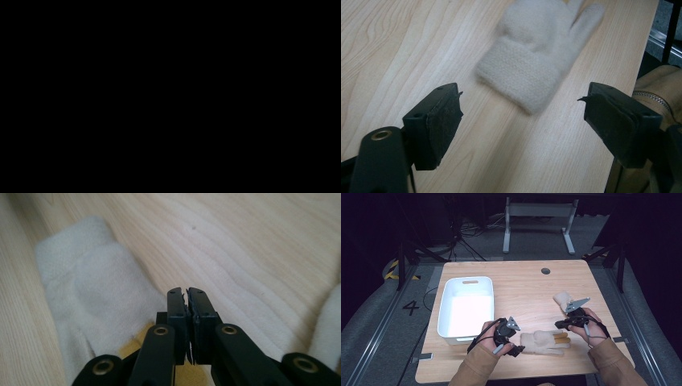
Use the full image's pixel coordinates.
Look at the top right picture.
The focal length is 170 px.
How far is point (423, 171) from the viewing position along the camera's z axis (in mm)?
147

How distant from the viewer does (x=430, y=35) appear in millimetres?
186

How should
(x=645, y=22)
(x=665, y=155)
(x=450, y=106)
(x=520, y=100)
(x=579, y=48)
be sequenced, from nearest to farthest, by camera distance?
1. (x=665, y=155)
2. (x=450, y=106)
3. (x=520, y=100)
4. (x=579, y=48)
5. (x=645, y=22)

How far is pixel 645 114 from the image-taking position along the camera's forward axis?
6.4 centimetres

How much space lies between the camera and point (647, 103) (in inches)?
7.85

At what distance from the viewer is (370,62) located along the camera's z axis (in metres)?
0.17

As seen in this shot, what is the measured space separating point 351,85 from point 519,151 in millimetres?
168

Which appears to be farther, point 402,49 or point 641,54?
point 641,54

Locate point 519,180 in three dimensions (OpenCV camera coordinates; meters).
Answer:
(0.008, 0.074, 0.153)

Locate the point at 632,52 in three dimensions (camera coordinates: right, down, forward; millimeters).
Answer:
(147, -52, 208)

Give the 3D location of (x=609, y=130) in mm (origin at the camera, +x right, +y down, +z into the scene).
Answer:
(45, 16, 79)

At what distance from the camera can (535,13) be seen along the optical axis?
17.5 cm

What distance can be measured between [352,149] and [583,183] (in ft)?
0.67

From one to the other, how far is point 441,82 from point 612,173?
22.2 centimetres

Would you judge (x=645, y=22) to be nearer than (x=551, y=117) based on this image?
No

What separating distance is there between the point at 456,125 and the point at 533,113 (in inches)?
3.33

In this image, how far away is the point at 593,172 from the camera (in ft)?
0.53

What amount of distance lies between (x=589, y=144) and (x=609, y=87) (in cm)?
9.9

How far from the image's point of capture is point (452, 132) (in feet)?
0.29

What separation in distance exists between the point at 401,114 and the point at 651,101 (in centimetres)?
26.6

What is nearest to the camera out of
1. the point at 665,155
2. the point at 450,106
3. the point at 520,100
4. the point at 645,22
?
the point at 665,155

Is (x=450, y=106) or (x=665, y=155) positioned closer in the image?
(x=665, y=155)

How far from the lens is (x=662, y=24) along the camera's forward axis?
0.84m
